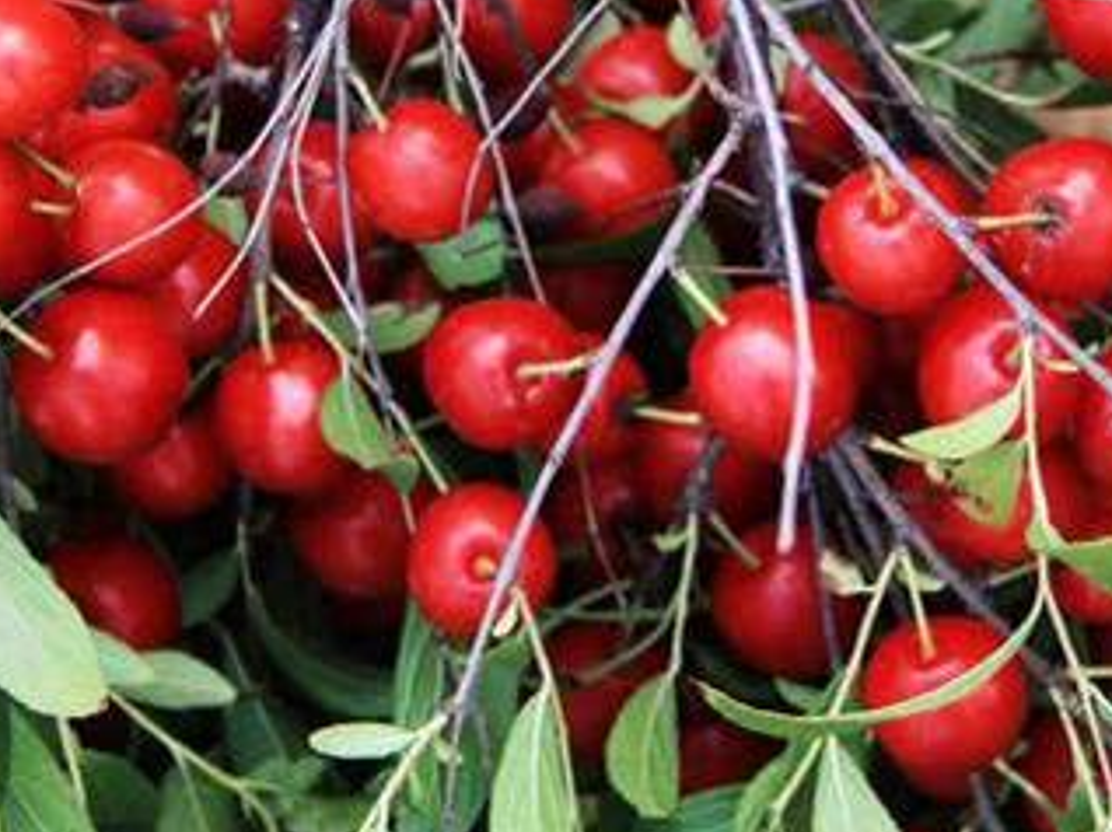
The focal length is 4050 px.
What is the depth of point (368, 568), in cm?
38.8
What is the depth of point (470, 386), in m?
0.360
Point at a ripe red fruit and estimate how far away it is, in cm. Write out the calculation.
Location: (963, 718)
Opposite edges: (935, 617), (956, 802)
Size in the image = √((956 - 935)² + (802 - 617)²) = 186 px
Actual size ≈ 1.6 cm
Distance = focal length × actual size / size in the image = 4050 × 1.6 / 186 = 34.8 cm
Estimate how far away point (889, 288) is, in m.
0.346
